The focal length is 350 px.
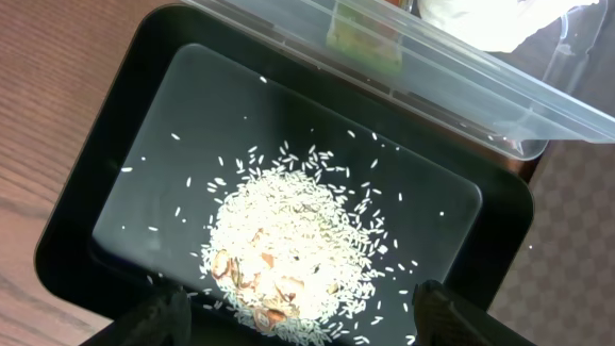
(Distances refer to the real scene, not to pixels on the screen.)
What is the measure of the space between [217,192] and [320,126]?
8.6 centimetres

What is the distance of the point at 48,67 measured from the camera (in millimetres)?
226

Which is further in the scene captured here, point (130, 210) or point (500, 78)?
point (130, 210)

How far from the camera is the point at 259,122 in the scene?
0.240 metres

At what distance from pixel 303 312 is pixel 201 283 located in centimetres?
7.6

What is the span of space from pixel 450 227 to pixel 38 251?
270 millimetres

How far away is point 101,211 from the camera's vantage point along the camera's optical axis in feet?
0.759

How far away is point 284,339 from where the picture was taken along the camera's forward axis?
0.821ft

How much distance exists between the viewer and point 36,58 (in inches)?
8.86

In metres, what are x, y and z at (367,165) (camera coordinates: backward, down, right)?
(-0.250, -0.005, 0.043)

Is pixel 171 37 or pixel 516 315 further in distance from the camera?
pixel 516 315

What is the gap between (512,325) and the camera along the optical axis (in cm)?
27.0

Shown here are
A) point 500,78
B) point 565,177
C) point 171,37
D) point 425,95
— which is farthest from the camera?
point 565,177

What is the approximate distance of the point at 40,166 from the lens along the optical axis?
22.8 centimetres

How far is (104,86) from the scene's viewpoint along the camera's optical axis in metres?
0.230

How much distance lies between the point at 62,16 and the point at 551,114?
297mm

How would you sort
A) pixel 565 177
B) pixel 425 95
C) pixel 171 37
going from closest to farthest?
pixel 171 37 < pixel 425 95 < pixel 565 177

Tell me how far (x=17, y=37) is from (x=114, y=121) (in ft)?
0.303

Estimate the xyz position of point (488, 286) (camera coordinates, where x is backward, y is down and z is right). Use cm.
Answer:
(-23.2, 7.6, 12.1)

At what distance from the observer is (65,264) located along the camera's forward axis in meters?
0.210

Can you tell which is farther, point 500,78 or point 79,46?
point 79,46

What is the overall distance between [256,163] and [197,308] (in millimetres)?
111

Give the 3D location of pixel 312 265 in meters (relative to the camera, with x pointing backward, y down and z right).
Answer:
(-0.240, 0.065, 0.003)
